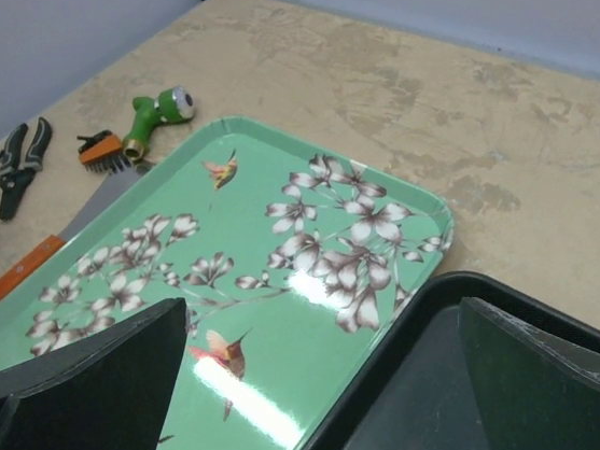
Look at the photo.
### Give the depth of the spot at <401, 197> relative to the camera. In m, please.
0.409 m.

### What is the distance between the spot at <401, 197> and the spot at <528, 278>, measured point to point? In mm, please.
124 mm.

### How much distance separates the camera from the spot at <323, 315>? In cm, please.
36.1 cm.

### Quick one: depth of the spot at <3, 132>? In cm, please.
69.9 cm.

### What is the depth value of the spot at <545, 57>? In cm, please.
49.9 cm.

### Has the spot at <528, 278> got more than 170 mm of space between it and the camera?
Yes.

